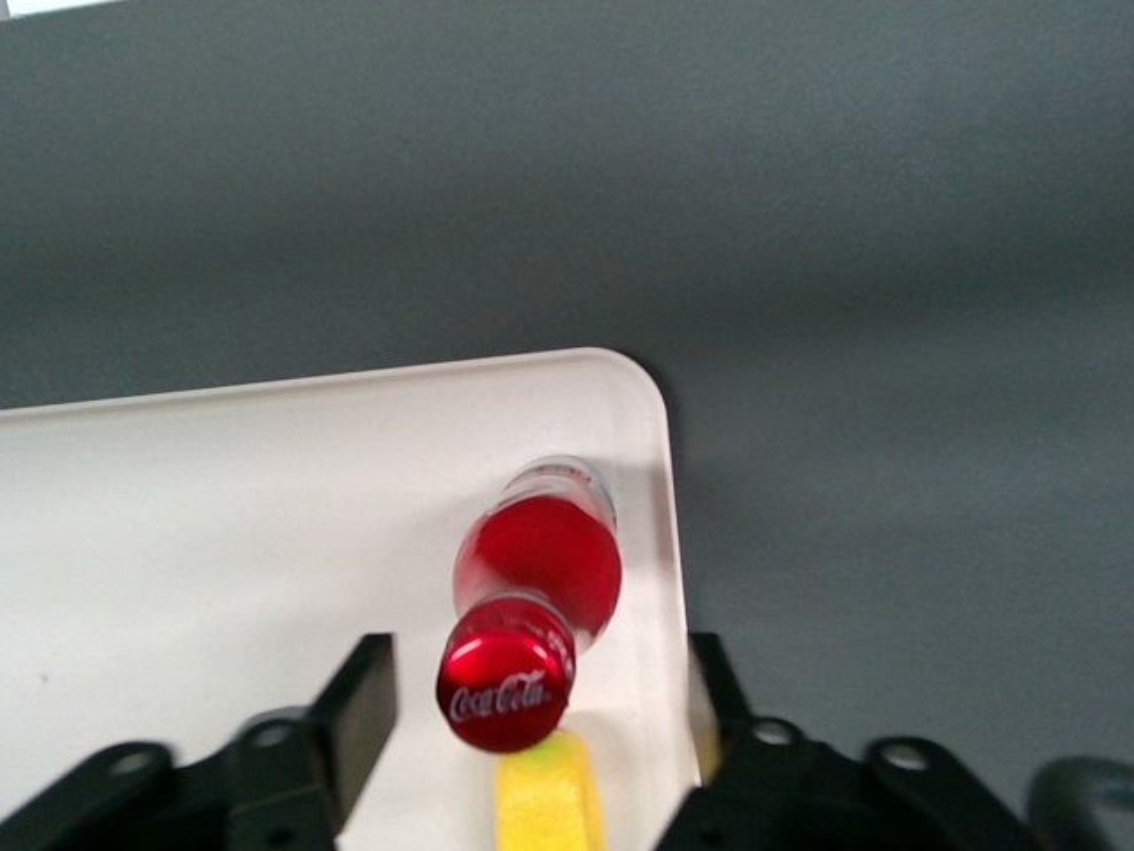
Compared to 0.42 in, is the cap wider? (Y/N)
Y.
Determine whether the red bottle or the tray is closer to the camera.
red bottle
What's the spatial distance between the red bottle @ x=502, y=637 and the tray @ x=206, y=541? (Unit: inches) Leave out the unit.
9.4
